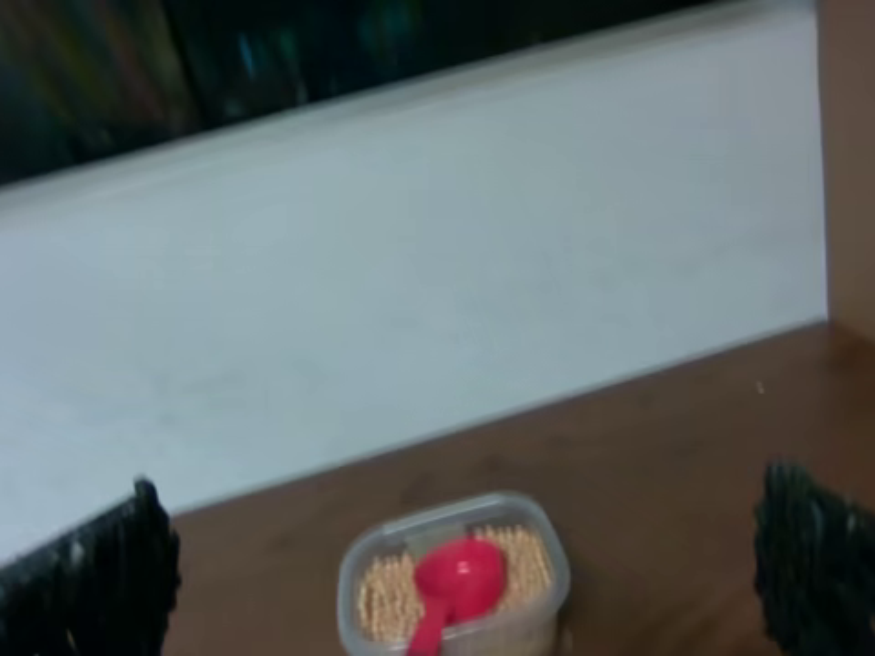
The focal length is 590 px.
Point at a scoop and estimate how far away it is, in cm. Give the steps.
Position in the image: (462, 567)
Edges: (420, 595), (498, 600)
Size in pixels = √((498 - 420)² + (600 - 595)²) = 78 px
True size ≈ 5.3 cm
Depth = focal length · true size / size in pixels = 590 · 5.3 / 78 = 40.1 cm
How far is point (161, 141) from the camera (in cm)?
56.8
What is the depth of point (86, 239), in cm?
55.8
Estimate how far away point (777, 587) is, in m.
0.085
